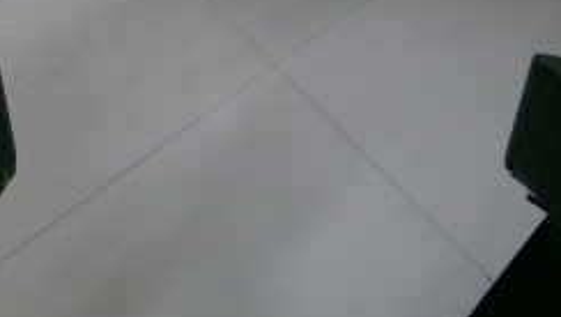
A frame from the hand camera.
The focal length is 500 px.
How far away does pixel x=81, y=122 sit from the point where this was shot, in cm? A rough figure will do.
Maybe 17cm.

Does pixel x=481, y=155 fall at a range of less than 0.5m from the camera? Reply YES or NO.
YES

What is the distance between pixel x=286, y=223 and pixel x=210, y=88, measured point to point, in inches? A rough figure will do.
Close to 2in.

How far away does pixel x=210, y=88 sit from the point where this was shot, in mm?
I'd say 185mm.

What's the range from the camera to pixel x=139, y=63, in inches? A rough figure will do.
That's 7in.

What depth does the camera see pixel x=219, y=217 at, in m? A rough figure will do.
Around 0.17m.

